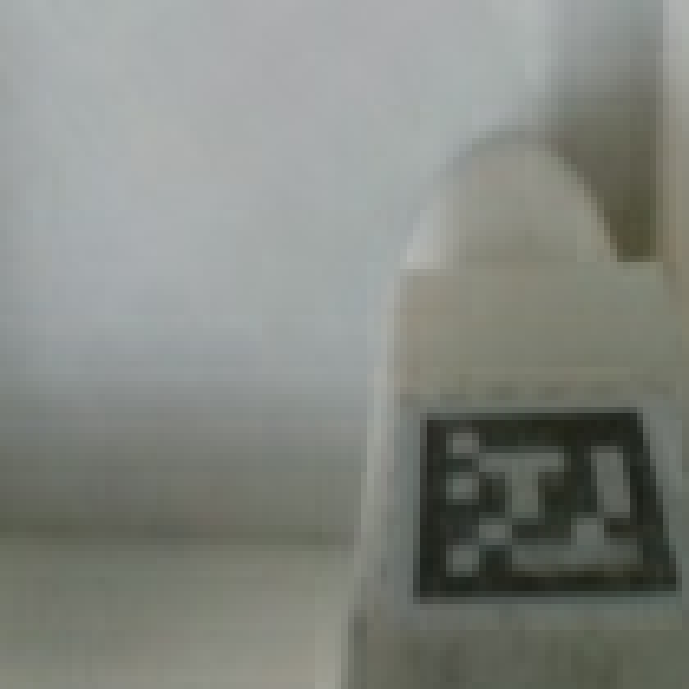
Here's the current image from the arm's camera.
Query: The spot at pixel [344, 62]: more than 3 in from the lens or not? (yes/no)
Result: Yes.
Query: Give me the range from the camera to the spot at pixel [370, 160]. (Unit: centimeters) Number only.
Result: 14.2
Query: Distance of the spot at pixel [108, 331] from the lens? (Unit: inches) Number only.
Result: 5.9
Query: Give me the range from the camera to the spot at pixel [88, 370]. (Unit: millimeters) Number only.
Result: 153
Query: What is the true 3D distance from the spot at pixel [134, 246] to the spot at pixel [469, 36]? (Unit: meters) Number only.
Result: 0.049
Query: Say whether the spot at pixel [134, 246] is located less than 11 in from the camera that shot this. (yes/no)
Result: Yes.
